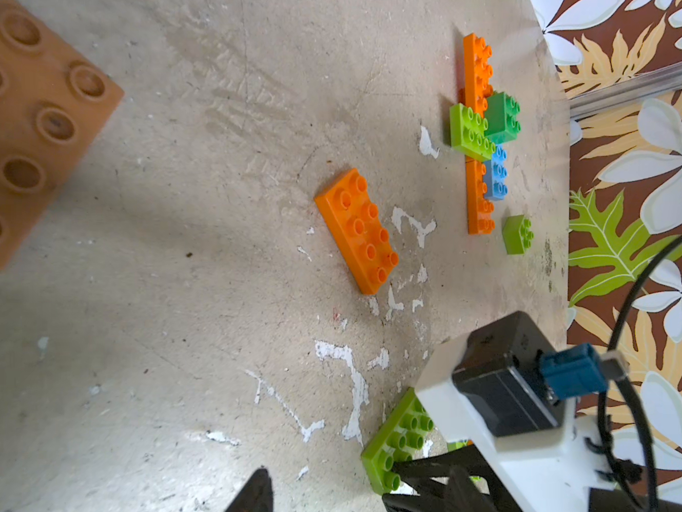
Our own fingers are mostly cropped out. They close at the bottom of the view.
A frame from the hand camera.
Q: The distance from the gripper fingertips to the longer lime green brick seen at (467, 126) is what, in millimetres?
A: The fingertips are 279 millimetres from the longer lime green brick seen at (467, 126).
Q: Sideways adjustment for the orange brick seen at (348, 210), in millimetres?
A: I'd say 8 millimetres left.
Q: What is the depth gap between the gripper fingertips and the orange brick seen at (348, 210), along the approach direction only, in millimetres?
A: Around 127 millimetres to go.
